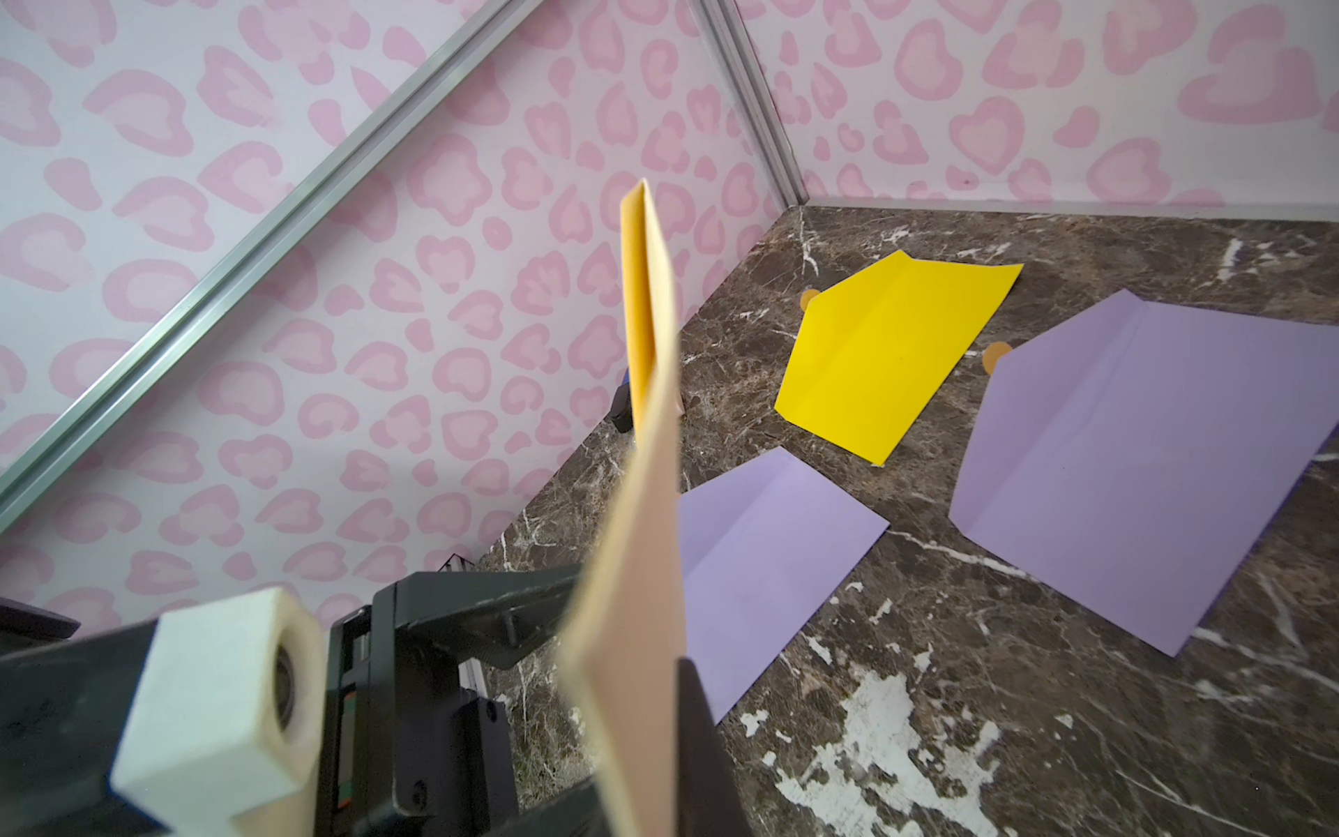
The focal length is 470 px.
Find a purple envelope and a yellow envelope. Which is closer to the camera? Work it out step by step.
Purple envelope: at (1155, 423), depth ≈ 30.5 cm
Yellow envelope: at (890, 326), depth ≈ 46.8 cm
Depths: 30.5 < 46.8
Closer: purple envelope
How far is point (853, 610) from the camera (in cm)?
34.4
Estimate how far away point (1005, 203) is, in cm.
48.8
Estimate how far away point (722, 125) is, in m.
0.652
